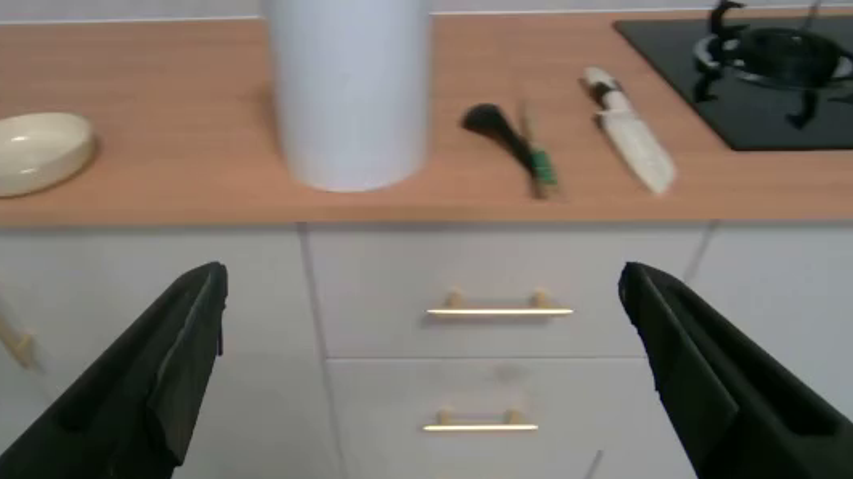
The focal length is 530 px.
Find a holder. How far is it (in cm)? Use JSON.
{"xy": [347, 89], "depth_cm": 39.8}
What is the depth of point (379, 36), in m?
0.379
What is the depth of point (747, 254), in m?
0.491
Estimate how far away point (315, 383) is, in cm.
62.7
